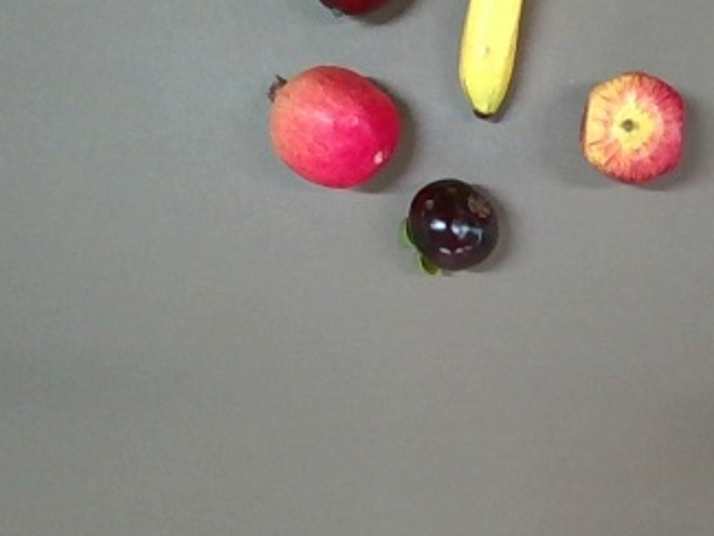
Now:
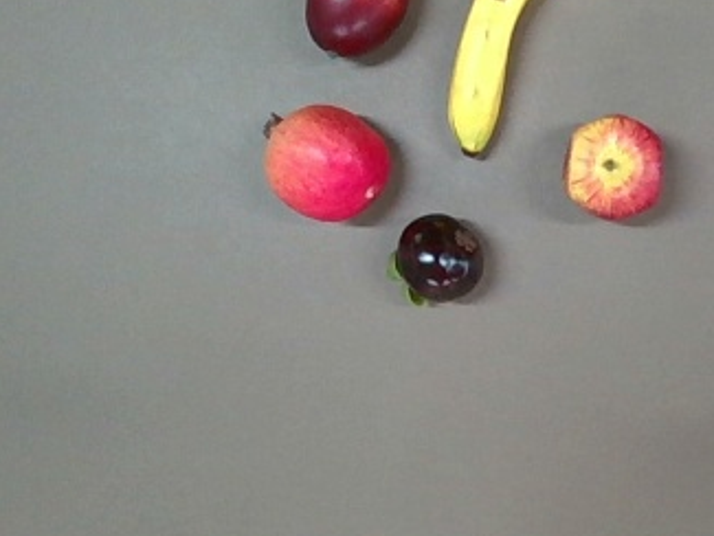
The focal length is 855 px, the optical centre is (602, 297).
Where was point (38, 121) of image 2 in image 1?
[39, 88]
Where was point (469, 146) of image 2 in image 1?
[481, 107]
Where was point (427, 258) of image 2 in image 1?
[439, 225]
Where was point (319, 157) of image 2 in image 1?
[325, 121]
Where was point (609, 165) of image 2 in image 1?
[628, 126]
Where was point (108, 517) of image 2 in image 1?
[123, 491]
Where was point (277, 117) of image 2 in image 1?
[282, 80]
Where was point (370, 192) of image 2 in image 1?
[379, 157]
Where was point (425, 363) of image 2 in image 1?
[439, 334]
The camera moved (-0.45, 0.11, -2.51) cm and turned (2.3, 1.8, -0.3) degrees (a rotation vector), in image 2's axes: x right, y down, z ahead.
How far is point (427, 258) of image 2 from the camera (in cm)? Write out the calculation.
Same point in image 1: (439, 225)
Lens distortion: small
Corrected for the turn = (439, 225) rotated by (-2.3, -1.8, 0.3) degrees = (412, 258)
Parallax in x = 412 − 427 = -15 px
Pixels from centre = 412 − 602 = -190 px
Depth = (focal length × move right − pixels from centre × move ahead) / parallax = (855 × (-0.45) − (-190) × (-2.51)) / (-15) = (-384.75 − 476.9) / (-15) = -861.65 / (-15) = 57.4 cm
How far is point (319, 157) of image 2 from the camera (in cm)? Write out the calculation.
Same point in image 1: (325, 121)
Lens distortion: small
Corrected for the turn = (325, 121) rotated by (-2.3, -1.8, 0.3) degrees = (298, 153)
Parallax in x = 298 − 319 = -21 px
Pixels from centre = 298 − 602 = -304 px
Depth = (focal length × move right − pixels from centre × move ahead) / parallax = (855 × (-0.45) − (-304) × (-2.51)) / (-21) = (-384.75 − 763.04) / (-21) = -1147.79 / (-21) = 54.7 cm
